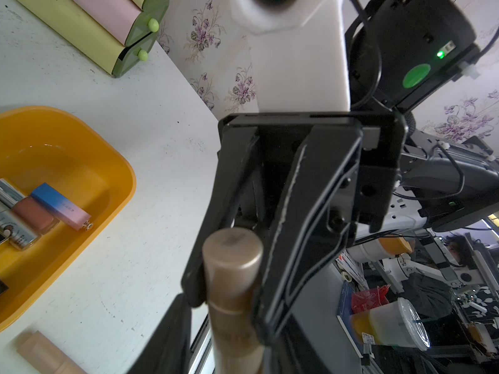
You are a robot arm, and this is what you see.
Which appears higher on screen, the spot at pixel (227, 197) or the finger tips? the spot at pixel (227, 197)
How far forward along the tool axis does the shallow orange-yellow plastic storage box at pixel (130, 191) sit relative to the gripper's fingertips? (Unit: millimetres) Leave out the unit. 213
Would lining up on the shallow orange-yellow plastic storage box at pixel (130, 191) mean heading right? no
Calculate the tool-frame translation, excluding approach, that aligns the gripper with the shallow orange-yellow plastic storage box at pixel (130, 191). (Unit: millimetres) 157 to the left, 61 down
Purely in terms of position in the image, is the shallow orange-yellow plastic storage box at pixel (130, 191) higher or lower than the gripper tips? higher
